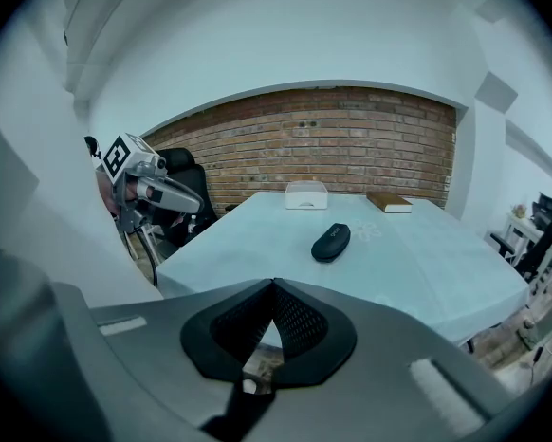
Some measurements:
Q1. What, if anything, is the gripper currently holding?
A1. Nothing

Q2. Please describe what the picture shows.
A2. A gripper with dark fingers faces a pale-covered table bearing a dark rounded object, a whitish box and a brown book, with a brick wall behind and another robotic device and a black chair to the left.

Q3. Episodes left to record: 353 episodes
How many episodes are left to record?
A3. 353 episodes

Q4. Measure how much further back pixel x=202, y=138 is relative to the case at x=331, y=242. Give it in centimetres. Just the number.
A4. 65.8

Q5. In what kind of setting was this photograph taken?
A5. An indoor room

Q6. Which lies at a shorter distance from the camera: the brick wall at x=332, y=134 or the brown book at x=389, y=202?
A6. brown book

